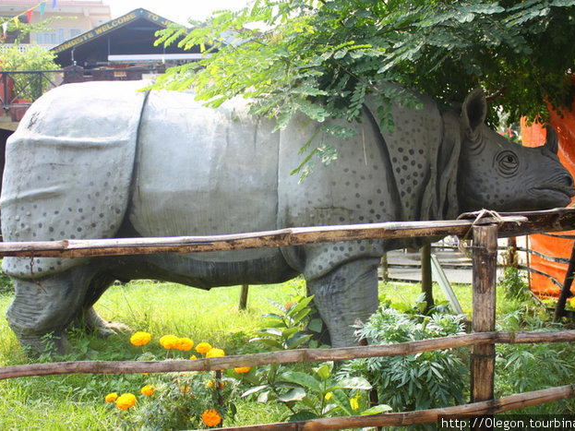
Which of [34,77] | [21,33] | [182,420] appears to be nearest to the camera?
[182,420]

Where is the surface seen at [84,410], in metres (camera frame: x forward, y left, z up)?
(3.10, 1.11, -1.06)

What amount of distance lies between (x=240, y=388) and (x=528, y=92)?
11.2 ft

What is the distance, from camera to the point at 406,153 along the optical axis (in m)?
3.70

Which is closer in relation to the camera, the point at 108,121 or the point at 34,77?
the point at 108,121

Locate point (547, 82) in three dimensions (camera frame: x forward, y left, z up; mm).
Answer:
(4671, -2123, 1084)

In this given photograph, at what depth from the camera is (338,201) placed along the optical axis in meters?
3.54

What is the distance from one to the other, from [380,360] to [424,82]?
7.11 ft

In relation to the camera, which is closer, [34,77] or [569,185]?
[569,185]

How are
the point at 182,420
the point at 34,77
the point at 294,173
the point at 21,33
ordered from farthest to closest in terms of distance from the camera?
the point at 21,33, the point at 34,77, the point at 294,173, the point at 182,420

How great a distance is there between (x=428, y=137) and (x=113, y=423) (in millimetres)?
2579

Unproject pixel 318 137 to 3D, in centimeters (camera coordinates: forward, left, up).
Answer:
(362, -20, 50)

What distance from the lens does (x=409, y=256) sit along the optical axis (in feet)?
38.6

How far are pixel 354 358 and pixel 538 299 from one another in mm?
3920

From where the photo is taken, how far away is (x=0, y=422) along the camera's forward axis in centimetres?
293

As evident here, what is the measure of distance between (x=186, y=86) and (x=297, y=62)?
2.45ft

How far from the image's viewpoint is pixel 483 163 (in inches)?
155

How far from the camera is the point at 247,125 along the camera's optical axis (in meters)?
3.78

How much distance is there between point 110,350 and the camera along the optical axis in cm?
425

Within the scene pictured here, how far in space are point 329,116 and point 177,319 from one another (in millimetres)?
2522

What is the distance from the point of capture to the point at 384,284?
810 centimetres

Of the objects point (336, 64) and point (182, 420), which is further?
point (336, 64)

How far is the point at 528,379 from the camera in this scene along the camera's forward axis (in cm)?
303
